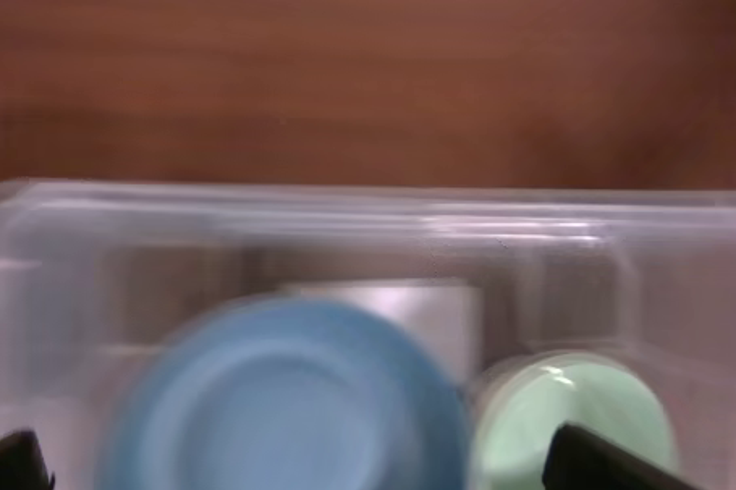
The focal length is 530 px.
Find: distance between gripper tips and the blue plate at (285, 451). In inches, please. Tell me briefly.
About 9.4 inches from the blue plate at (285, 451).
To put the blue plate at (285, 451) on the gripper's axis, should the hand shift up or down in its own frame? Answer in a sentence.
You'd move down.
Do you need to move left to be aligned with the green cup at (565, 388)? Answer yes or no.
No
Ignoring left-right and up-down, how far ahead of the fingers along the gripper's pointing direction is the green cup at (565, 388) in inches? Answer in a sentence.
It's 8.0 inches.
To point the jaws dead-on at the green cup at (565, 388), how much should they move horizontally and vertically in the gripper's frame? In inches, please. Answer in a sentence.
Move 6.8 inches to the right and 5.9 inches down.
